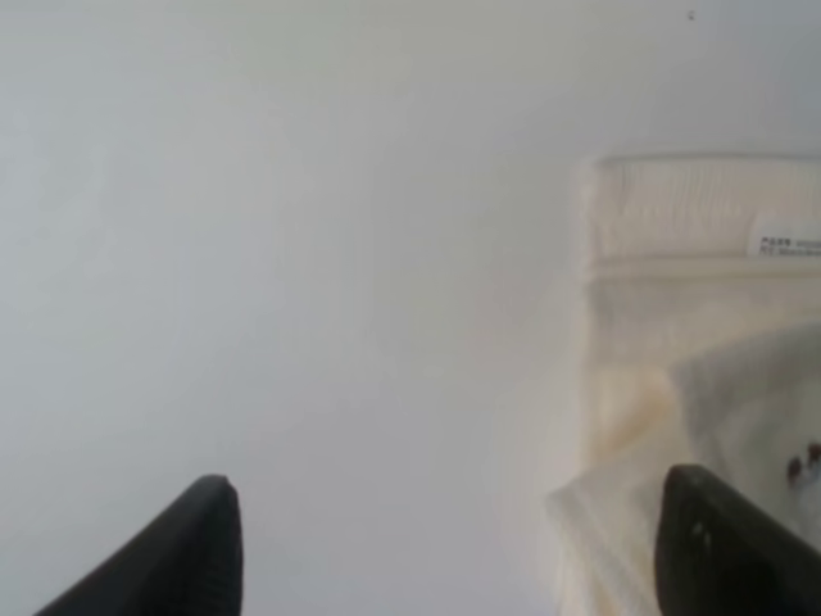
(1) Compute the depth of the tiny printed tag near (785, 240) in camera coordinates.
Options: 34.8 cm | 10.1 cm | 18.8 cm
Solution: 18.8 cm
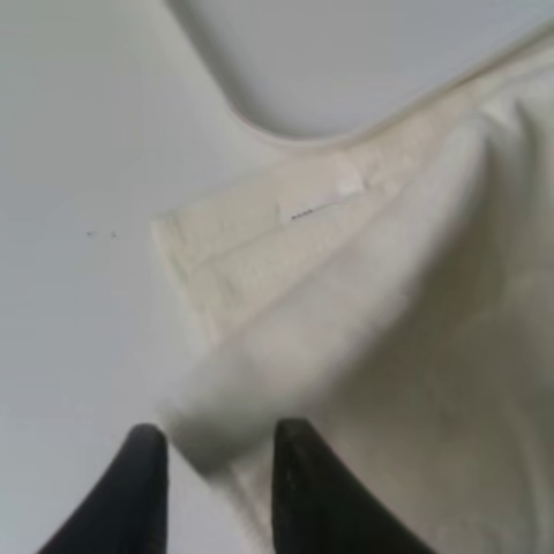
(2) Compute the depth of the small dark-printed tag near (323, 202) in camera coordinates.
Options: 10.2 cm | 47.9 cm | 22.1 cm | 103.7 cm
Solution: 22.1 cm
